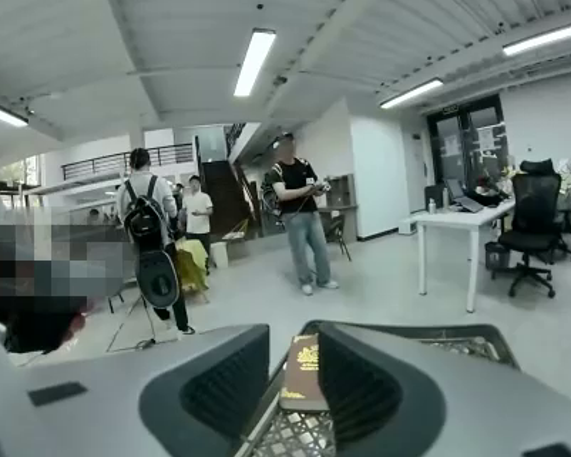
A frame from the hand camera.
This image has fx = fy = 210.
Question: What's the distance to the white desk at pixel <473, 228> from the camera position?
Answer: around 48.8 in

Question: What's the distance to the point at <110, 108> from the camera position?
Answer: around 94.4 in

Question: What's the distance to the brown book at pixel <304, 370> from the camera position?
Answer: around 17.9 in

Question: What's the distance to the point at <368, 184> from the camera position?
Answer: around 148.3 in

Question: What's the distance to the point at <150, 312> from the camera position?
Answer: around 84.1 in

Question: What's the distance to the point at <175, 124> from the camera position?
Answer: around 129.9 in

